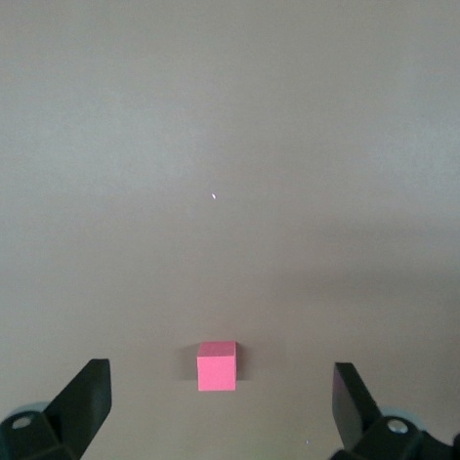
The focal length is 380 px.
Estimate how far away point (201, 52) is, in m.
0.590
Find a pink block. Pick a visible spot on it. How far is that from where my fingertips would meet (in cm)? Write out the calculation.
Where the fingertips would meet: at (222, 381), depth ≈ 16.4 cm
Pink block: at (216, 355), depth ≈ 61.4 cm
Forward = object depth - fingertip depth = 61.4 - 16.4 = 45.0 cm
Right of the fingertips ≈ -3.8 cm
Down from the fingertips ≈ 12.8 cm
Distance = sqrt(forward^2 + right^2 + down^2) = sqrt(45.0^2 + (-3.8)^2 + 12.8^2) = 46.9 cm
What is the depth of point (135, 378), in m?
0.669
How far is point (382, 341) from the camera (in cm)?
66.7
